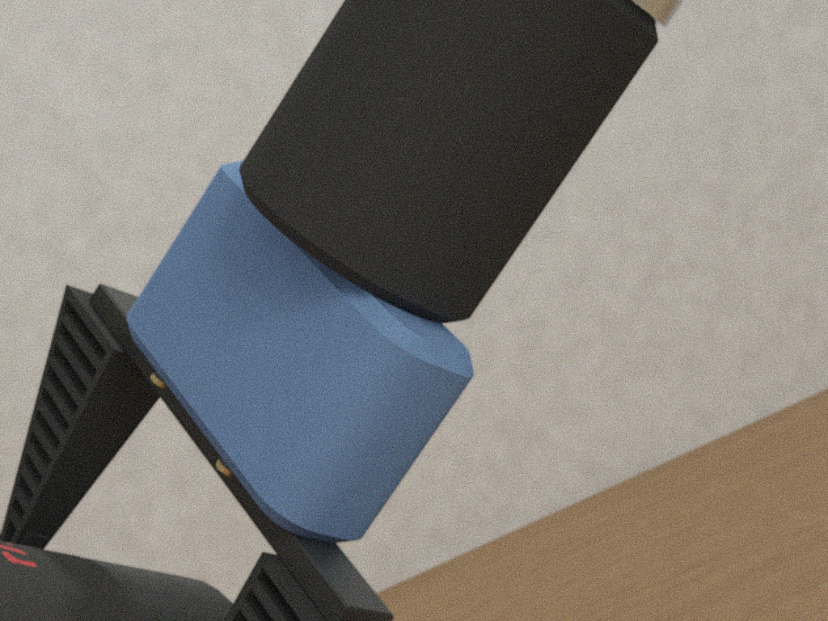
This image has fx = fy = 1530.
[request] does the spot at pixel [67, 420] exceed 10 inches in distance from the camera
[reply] yes
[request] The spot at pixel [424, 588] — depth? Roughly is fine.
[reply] 140 inches
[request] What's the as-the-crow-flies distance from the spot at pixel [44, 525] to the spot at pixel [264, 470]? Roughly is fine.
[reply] 4 inches
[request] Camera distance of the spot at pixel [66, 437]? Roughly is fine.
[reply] 15 inches
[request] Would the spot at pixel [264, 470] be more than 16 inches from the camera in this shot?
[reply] no
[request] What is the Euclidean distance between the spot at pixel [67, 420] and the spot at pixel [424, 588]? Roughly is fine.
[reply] 128 inches
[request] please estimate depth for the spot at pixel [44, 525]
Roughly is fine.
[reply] 15 inches
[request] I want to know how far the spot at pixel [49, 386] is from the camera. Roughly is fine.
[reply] 15 inches
